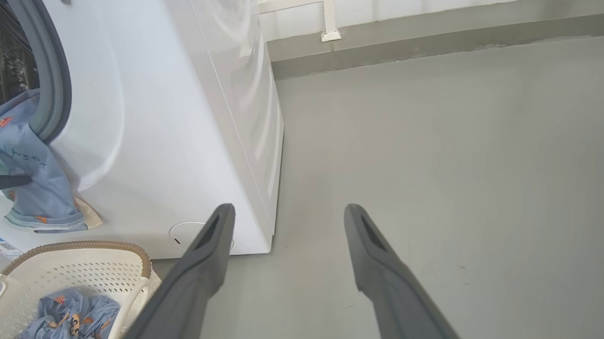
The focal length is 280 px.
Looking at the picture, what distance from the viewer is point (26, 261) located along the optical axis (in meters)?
0.40

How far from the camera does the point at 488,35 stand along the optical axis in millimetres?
910

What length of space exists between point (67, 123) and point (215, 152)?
0.598 ft

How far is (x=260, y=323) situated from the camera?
408 millimetres

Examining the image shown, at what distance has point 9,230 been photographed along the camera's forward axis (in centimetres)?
42.8

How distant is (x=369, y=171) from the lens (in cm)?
60.8

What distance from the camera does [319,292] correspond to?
430 mm

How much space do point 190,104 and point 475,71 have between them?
86.0cm

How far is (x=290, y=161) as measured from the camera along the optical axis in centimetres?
66.7

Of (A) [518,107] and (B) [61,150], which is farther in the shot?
(A) [518,107]

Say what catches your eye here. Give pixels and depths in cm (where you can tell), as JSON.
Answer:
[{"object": "grey rubber ring", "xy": [53, 66]}, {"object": "washing machine", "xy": [174, 106], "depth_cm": 26.9}, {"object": "hanging garment", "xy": [53, 192], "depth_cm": 33.1}]

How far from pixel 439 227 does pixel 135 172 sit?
473 millimetres

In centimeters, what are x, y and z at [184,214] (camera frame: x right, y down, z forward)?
(-17.1, 6.5, 39.4)

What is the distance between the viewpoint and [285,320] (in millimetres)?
407

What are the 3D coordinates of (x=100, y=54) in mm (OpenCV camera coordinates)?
(-193, -110, 248)

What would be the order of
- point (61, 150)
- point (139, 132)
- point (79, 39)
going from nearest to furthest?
point (79, 39) < point (139, 132) < point (61, 150)

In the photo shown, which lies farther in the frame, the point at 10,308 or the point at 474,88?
the point at 474,88

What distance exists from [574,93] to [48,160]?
105.3 centimetres
